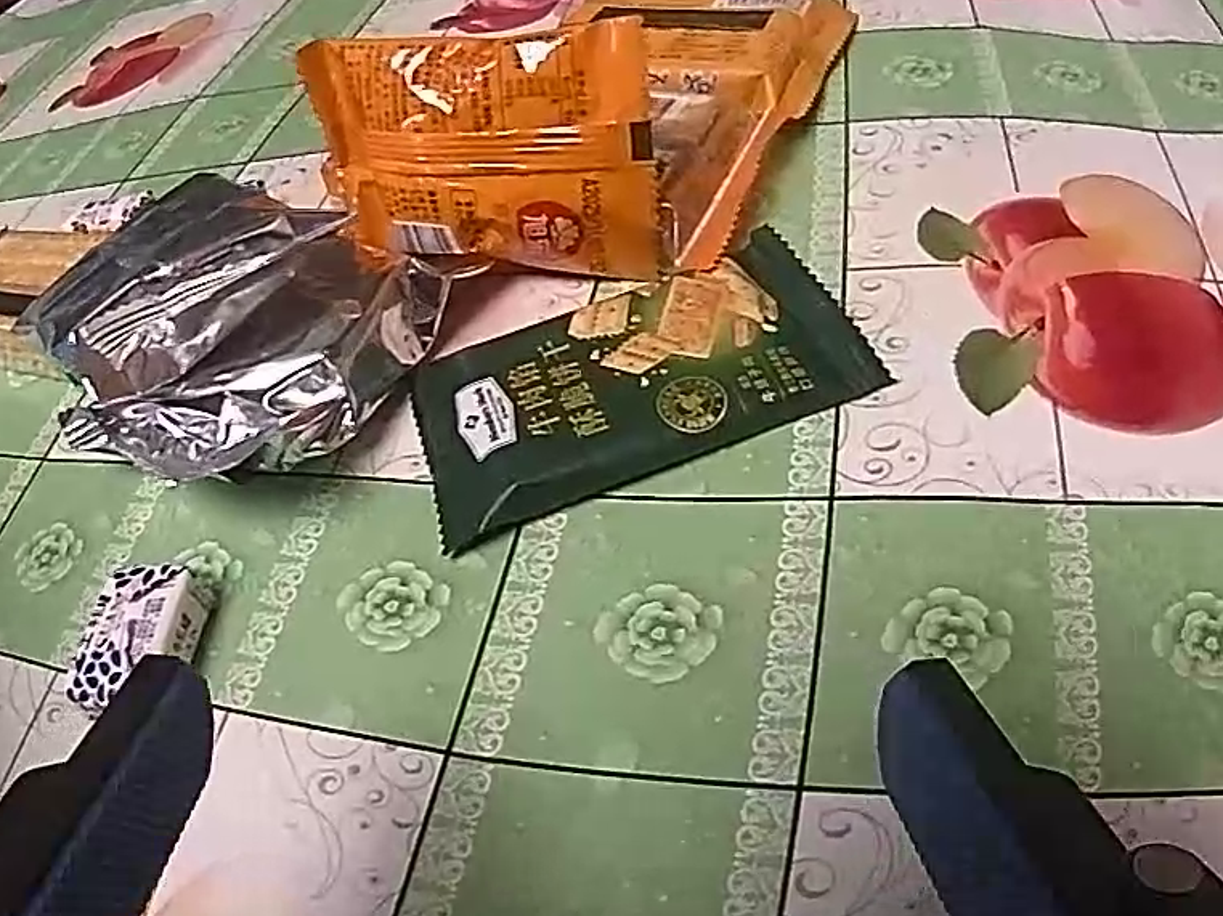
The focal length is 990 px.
To bring the dark green cracker packet at column 644, row 389 horizontally closer to the small black-and-white packet at column 135, row 628, is moving it rightward in the image the wrong way?
A. yes
B. no
A.

If a cover slid in from the right edge of the image, would the dark green cracker packet at column 644, row 389 be hidden before or after the small black-and-white packet at column 135, row 628?
A. before
B. after
A.

If the photo were a map with north at the top, would the small black-and-white packet at column 135, row 628 be south of the dark green cracker packet at column 644, row 389?
A. yes
B. no
A.

